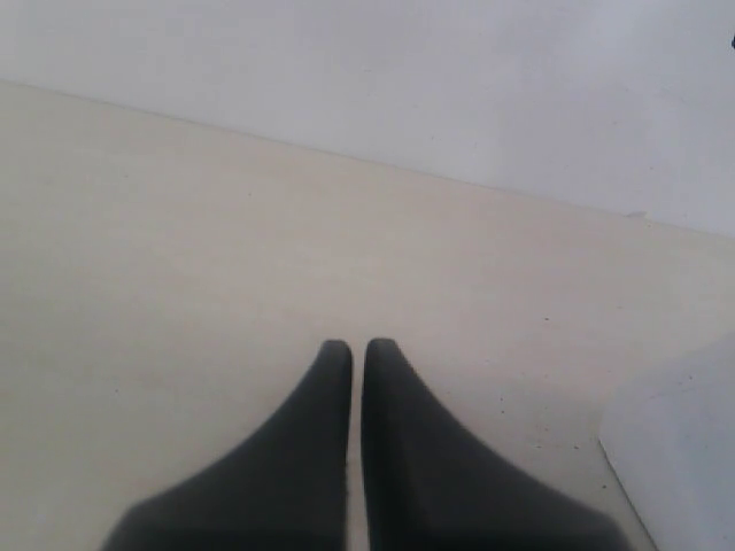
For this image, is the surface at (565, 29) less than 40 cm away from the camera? No
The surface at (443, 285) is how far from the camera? 51.3 cm
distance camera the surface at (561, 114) 67.8 cm
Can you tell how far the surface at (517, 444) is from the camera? 37.0 cm
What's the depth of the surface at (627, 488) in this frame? 35.7 cm
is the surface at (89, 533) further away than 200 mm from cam Yes
